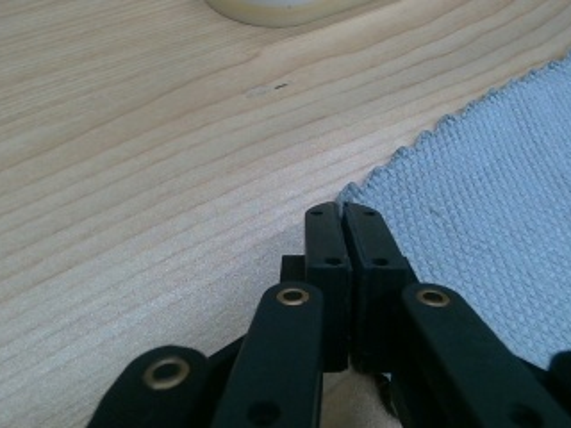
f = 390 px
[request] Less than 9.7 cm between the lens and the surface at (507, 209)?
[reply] No
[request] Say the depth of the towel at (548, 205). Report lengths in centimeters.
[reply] From the lens, the towel at (548, 205) is about 12.7 cm away.
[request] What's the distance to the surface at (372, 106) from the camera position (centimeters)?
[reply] The surface at (372, 106) is at a depth of 14.8 cm.
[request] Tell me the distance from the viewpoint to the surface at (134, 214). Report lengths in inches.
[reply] The range from the camera to the surface at (134, 214) is 4.7 in.
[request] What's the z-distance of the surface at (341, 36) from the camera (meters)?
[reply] The z-distance from the camera to the surface at (341, 36) is 0.170 m.
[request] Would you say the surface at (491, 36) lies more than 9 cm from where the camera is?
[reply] Yes
